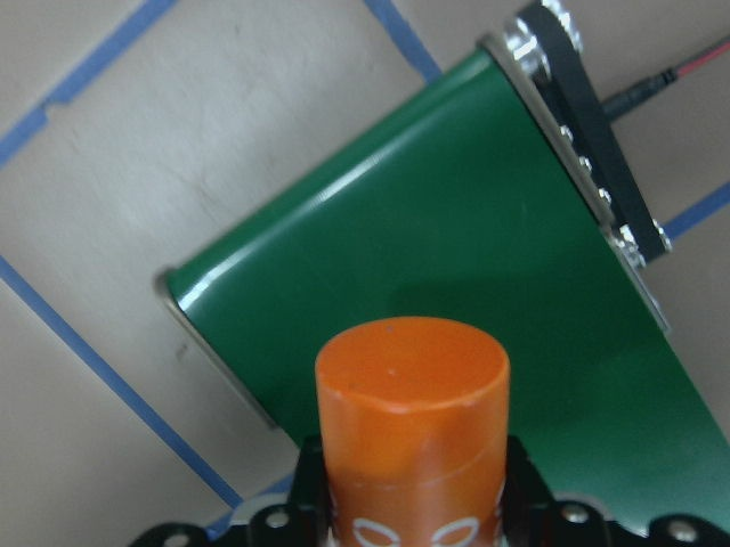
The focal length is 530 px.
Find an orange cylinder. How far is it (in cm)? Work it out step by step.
Position in the image: (414, 388)
Edge pixels: (322, 431), (505, 431)
Span in pixels = 505 - 322 = 183 px
Physical span ≈ 4.5 cm
Distance from the camera = focal length · physical span / span in pixels = 530 · 4.5 / 183 = 13.0 cm
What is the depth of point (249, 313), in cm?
20.8
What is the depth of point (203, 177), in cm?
26.6
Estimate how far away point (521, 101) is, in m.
0.18
